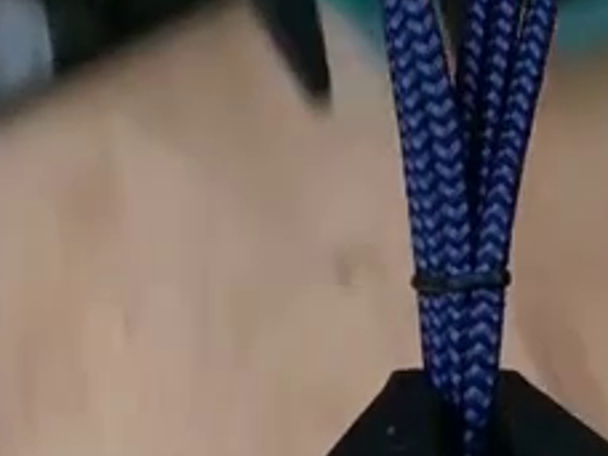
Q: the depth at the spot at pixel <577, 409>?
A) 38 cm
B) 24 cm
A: A
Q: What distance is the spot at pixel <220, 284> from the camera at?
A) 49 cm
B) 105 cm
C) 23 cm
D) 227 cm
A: A
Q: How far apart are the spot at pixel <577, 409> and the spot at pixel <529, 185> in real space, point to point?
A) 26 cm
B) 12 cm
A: B
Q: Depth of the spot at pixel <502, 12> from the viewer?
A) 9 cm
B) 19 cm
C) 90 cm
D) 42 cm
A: A
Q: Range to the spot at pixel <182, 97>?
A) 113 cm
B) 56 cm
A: B
